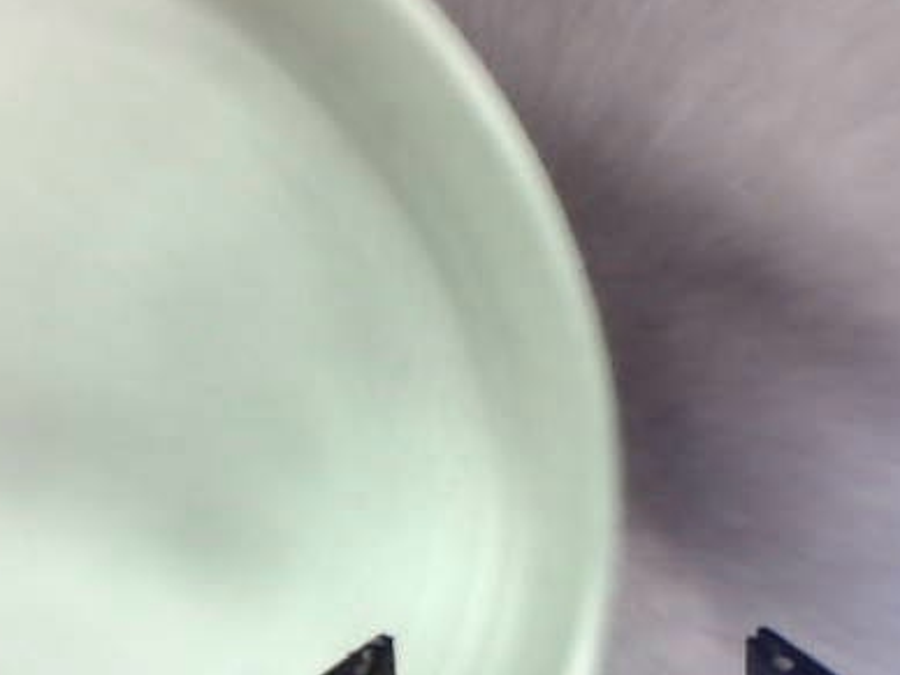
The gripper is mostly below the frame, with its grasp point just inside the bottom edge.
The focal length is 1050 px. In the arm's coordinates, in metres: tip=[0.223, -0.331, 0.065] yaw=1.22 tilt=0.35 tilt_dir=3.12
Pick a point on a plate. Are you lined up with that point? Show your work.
Plate: pixel (214, 363)
Where the gripper would land: (607, 602)
Error right in the image ≈ -0.069 m
Error up in the image ≈ 0.043 m
Image right, in the arm's axes = (cos(yaw), sin(yaw)) = (cos(1.22), sin(1.22)) = (0.344, 0.939)
Image up, in the arm's axes = (-sin(yaw), cos(yaw)) = (-0.939, 0.344)
Move = error right × image right + error up × image up = -0.069 × (0.344, 0.939) + 0.043 × (-0.939, 0.344) = (-0.064, -0.050) m
Goal = tip + move = (0.223, -0.331) + (-0.064, -0.050) = (0.159, -0.381) m
Length of the move = √((-0.064)² + (-0.050)²) = 0.081 m
Lined up (within 0.02 m)? 0.081 ≥ 0.02, so no
